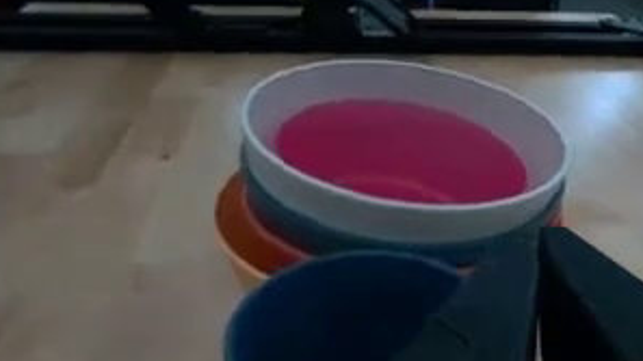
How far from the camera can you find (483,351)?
0.066m

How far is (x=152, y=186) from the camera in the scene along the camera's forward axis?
0.486m

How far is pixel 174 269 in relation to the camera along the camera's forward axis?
40.6cm

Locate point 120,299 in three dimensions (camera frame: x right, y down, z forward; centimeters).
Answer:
(-9.7, 5.9, 38.2)

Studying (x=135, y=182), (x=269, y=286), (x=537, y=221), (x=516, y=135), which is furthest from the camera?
(x=135, y=182)

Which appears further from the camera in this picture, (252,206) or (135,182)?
(135,182)

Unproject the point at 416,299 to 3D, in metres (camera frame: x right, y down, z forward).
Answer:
(0.030, 0.037, 0.221)

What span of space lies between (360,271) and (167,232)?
0.236m

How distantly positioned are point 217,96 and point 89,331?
0.301 metres

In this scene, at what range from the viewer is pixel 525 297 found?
3.04 inches

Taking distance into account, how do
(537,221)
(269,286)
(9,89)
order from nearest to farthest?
(269,286), (537,221), (9,89)

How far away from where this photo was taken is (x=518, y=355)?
0.212 ft

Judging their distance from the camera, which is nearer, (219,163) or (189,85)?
(219,163)

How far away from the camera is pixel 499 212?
0.265 m

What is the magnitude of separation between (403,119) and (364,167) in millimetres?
33

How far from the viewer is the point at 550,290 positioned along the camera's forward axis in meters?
0.083

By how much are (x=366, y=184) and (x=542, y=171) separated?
97 millimetres

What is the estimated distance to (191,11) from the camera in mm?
744

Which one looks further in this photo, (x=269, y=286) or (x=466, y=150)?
(x=466, y=150)

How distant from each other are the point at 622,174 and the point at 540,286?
44.8 centimetres

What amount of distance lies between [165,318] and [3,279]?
0.095 m

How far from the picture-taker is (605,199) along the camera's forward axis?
0.453m

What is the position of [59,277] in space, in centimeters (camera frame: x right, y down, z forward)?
(-13.2, 5.0, 40.3)
